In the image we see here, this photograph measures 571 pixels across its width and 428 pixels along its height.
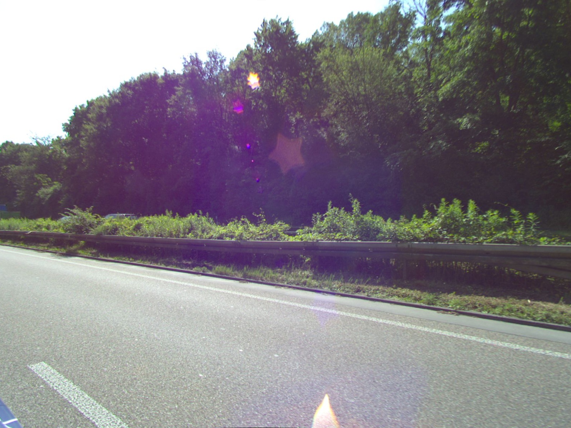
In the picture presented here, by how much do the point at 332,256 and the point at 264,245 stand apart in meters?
1.65

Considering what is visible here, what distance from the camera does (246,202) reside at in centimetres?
3181

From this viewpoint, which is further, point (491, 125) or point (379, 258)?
point (491, 125)

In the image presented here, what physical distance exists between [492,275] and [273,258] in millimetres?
4685

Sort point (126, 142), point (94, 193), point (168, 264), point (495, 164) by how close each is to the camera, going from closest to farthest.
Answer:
1. point (168, 264)
2. point (495, 164)
3. point (126, 142)
4. point (94, 193)

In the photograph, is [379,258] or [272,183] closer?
[379,258]

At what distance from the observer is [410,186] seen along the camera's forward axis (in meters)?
23.3

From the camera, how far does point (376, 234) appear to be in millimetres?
7626

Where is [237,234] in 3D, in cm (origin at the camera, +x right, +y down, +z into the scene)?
(-138, 58, 1017)

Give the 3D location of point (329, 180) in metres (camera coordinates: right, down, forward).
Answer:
(3.30, -2.47, 27.26)

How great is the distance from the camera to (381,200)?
25.3 metres

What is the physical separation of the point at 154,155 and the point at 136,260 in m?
34.4

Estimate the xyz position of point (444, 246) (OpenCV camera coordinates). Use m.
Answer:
(2.74, 0.55, 6.35)

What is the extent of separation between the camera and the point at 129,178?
4571cm

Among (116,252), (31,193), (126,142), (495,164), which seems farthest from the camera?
(31,193)

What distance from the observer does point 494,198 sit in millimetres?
21094

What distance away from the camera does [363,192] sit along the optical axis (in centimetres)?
2496

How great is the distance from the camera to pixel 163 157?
141 ft

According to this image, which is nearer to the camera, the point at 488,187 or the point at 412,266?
the point at 412,266

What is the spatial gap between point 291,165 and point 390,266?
23.9m

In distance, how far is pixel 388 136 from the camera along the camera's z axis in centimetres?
2609

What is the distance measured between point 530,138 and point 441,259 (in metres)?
21.7

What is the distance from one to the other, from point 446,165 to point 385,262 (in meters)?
17.1
